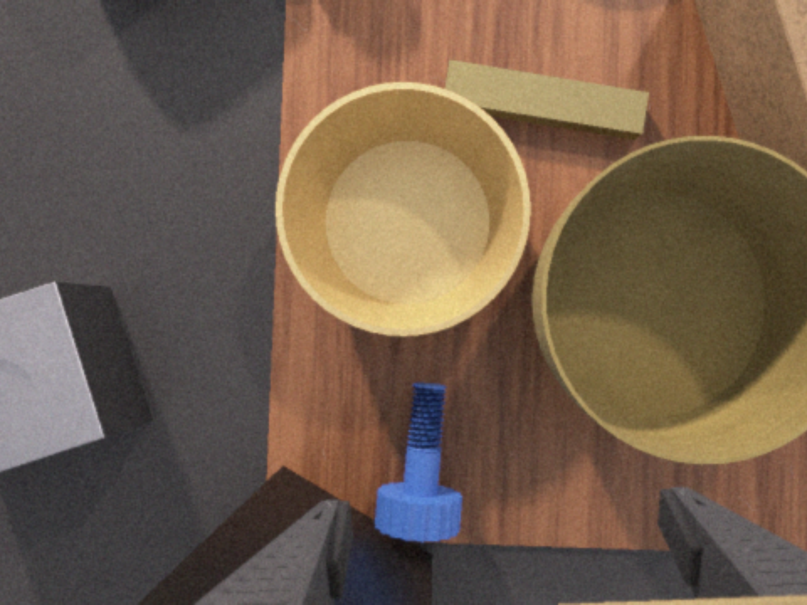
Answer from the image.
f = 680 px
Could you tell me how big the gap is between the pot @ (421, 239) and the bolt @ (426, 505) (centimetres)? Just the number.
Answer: 2.6
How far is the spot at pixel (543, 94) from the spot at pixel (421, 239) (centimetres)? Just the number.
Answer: 8.9
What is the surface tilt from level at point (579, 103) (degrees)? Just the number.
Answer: 0
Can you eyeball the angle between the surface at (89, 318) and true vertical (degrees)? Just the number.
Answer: 0
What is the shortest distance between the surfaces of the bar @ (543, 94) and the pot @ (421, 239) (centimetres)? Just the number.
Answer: 1.3
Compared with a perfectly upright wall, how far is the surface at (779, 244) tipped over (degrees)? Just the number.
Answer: 8
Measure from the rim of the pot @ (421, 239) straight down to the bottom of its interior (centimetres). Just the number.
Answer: 4.1
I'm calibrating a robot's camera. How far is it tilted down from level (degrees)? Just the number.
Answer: 87
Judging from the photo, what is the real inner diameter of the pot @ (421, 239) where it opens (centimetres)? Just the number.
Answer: 10.1
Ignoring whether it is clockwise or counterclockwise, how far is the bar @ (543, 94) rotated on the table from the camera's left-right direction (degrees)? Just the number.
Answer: 9
